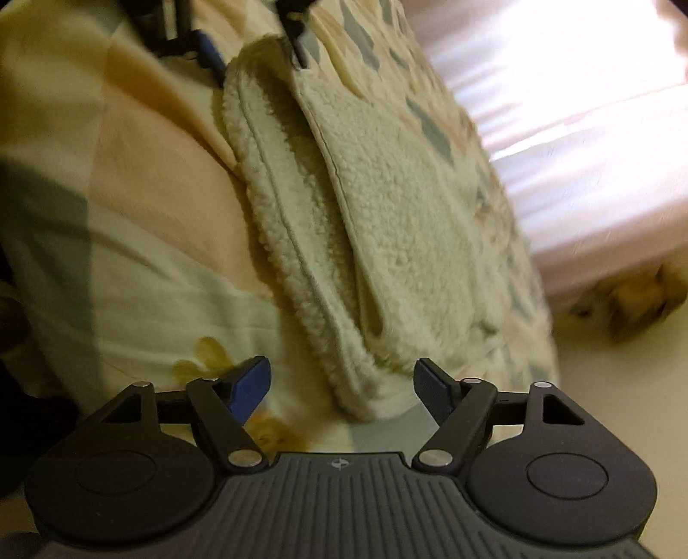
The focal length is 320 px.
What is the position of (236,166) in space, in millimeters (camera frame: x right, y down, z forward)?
(-60, -70, 164)

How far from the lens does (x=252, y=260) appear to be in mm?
156

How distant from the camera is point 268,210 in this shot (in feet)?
0.52

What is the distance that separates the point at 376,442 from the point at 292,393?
0.235 ft

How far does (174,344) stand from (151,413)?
5.6cm

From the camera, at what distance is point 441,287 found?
25.9 centimetres

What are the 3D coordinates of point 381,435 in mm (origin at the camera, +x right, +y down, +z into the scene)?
(25, 92, 190)

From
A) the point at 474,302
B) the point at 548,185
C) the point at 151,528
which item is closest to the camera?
the point at 151,528

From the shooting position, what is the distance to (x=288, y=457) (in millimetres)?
57

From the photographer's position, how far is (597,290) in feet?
5.46

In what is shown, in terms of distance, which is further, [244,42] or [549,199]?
[549,199]

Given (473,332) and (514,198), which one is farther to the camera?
(514,198)

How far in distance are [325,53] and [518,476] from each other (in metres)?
0.45

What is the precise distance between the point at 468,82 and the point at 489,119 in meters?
0.26

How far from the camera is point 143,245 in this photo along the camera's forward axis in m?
0.12

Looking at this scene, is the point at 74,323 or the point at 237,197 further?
the point at 237,197

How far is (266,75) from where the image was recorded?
19.1 centimetres

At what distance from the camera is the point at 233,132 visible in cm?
16.6

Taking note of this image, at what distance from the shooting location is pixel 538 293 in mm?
1306

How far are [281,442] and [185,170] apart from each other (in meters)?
0.14

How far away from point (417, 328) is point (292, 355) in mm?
90

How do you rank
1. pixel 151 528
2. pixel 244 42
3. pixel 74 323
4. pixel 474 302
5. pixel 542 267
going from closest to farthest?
1. pixel 151 528
2. pixel 74 323
3. pixel 244 42
4. pixel 474 302
5. pixel 542 267

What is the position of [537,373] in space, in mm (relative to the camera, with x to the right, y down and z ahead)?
(523, 219, 730)
